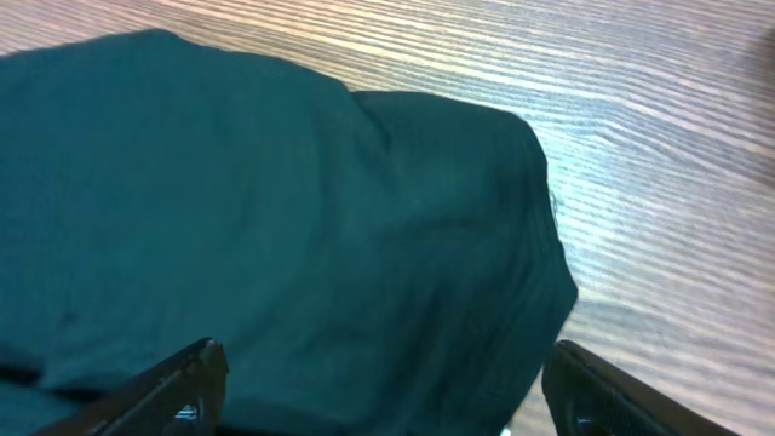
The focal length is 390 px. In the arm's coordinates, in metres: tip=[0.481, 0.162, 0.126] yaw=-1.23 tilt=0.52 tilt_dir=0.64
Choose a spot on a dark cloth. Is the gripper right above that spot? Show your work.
Dark cloth: at (281, 213)
Going straight down, the gripper lands at: (422, 295)
Offset right in the picture ≈ -0.086 m
Offset up in the picture ≈ 0.045 m
Picture right, in the arm's axes = (cos(yaw), sin(yaw)) = (cos(-1.23), sin(-1.23)) = (0.334, -0.942)
Picture up, in the arm's axes = (-sin(yaw), cos(yaw)) = (0.942, 0.334)
Move = offset right · picture right + offset up · picture up = -0.086 · (0.334, -0.942) + 0.045 · (0.942, 0.334) = (0.014, 0.096) m
Goal = tip + move = (0.481, 0.162) + (0.014, 0.096) = (0.495, 0.258) m
Length of the move = √(0.014² + 0.096²) = 0.097 m
Lined up (within 0.02 m)? 0.097 ≥ 0.02, so no
